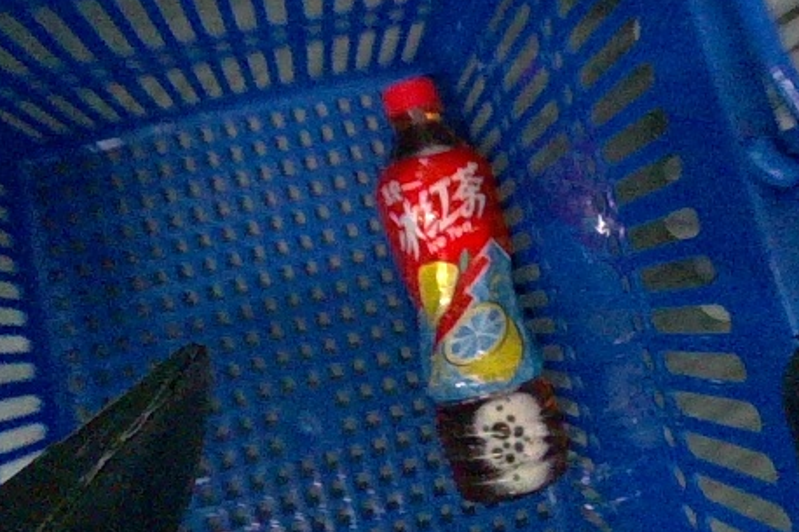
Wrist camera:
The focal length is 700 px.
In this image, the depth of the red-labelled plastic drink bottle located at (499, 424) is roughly thirty-four centimetres.
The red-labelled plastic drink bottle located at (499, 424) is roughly five centimetres across.
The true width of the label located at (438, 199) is six centimetres.
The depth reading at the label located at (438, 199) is thirty-five centimetres.
